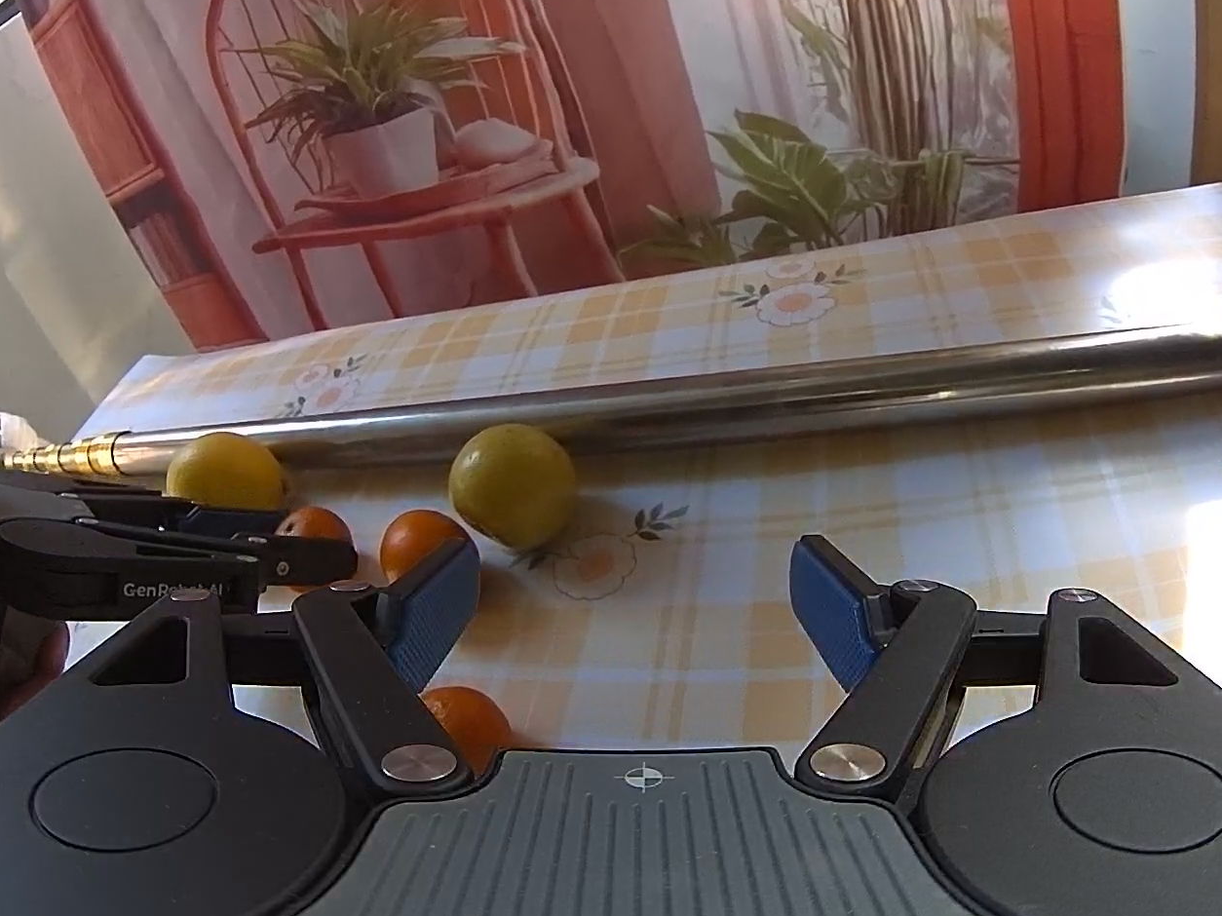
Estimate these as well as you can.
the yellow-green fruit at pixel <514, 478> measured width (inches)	1.8
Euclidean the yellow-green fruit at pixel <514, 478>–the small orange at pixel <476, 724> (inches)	3.4
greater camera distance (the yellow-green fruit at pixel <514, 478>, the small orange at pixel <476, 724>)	yellow-green fruit
